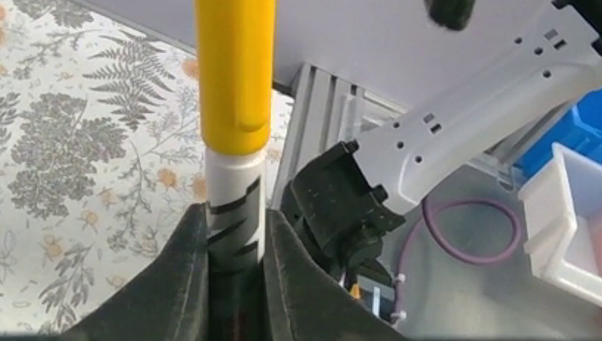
lens-to-spot at (197, 178) distance - 64.1 centimetres
the spot at (21, 319) depth (from camera) - 47.9 centimetres
the spot at (557, 238) range from camera - 72.7 centimetres
the spot at (555, 199) z distance from camera - 75.9 centimetres
the spot at (111, 275) camera distance - 53.4 centimetres
the spot at (384, 137) camera distance - 50.9 centimetres
